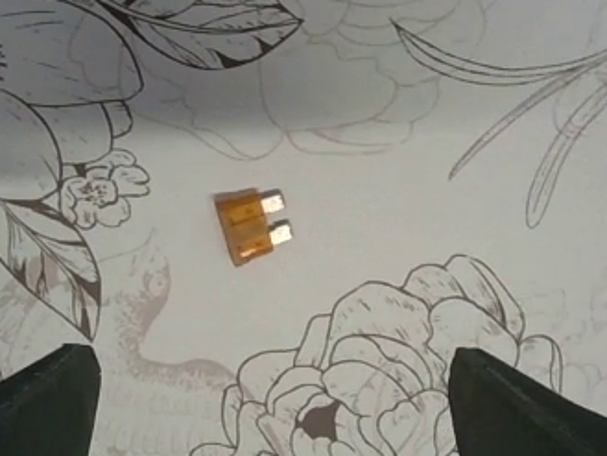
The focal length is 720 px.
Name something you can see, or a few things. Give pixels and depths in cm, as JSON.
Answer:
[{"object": "loose orange fuse", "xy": [253, 222], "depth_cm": 20.4}]

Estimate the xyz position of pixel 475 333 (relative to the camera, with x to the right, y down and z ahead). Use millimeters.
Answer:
(56, 35, 239)

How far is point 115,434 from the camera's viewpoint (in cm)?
22.2

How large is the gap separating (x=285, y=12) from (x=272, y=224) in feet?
0.190

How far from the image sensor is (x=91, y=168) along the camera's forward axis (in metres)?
0.191

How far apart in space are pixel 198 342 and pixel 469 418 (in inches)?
4.15

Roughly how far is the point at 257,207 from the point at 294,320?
4.0 cm

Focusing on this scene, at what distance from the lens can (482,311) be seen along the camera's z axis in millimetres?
236

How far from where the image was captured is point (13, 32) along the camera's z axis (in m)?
0.176

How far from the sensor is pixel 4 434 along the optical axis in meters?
0.095

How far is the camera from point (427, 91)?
205 mm

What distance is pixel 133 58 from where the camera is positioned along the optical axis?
0.604 ft

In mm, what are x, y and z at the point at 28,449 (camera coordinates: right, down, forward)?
(-41, 33, 104)

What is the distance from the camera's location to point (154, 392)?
22.0 centimetres

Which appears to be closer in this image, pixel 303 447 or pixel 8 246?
pixel 8 246

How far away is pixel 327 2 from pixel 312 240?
6.6 centimetres

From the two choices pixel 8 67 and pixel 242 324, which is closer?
pixel 8 67

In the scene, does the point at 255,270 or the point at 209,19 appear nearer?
the point at 209,19
